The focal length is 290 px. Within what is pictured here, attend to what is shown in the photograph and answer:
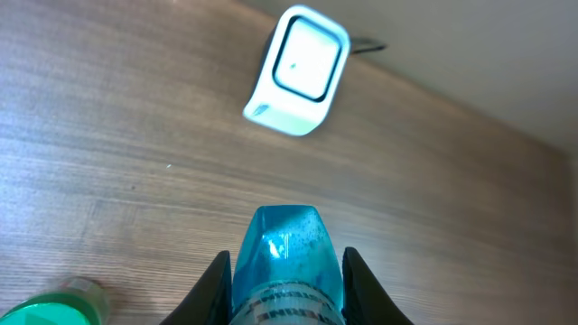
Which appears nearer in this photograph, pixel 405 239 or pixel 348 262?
pixel 348 262

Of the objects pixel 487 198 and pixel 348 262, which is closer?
pixel 348 262

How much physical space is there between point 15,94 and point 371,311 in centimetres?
36.2

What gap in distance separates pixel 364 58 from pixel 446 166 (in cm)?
23.5

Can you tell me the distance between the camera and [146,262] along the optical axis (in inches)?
11.76

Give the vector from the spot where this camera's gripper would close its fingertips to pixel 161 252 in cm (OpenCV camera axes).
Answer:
(-13.4, 6.0, 21.0)

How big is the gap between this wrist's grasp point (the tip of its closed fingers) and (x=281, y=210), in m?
0.018

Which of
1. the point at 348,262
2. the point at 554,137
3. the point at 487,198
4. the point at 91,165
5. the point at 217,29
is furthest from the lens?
the point at 554,137

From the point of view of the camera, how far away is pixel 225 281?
82 mm

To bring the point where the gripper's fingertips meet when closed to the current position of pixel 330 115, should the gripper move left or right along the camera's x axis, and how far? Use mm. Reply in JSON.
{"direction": "right", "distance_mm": 59}

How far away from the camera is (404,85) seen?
1.617ft

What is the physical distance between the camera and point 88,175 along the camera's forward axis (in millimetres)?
289

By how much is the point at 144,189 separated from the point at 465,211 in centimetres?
50.8

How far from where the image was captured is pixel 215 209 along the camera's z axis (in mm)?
335

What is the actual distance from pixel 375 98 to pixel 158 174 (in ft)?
1.091

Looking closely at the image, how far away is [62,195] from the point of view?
10.94 inches

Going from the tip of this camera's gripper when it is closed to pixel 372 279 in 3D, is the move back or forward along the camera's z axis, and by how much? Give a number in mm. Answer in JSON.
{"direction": "back", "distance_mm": 22}

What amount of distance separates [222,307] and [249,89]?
32.4cm

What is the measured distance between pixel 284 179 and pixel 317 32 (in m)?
0.177

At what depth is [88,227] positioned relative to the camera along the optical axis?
0.282 m

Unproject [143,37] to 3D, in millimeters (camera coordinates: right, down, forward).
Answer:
(-166, -143, 330)

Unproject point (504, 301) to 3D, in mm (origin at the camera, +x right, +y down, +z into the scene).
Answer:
(386, 248, 521)

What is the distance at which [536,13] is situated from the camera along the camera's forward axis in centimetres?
34.5

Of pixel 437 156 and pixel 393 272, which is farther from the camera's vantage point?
pixel 437 156

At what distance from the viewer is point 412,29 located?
0.401m

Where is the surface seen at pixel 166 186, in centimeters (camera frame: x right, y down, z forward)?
(-13.4, 2.5, 31.7)

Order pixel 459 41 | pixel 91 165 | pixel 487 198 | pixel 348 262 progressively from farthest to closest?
1. pixel 487 198
2. pixel 459 41
3. pixel 91 165
4. pixel 348 262
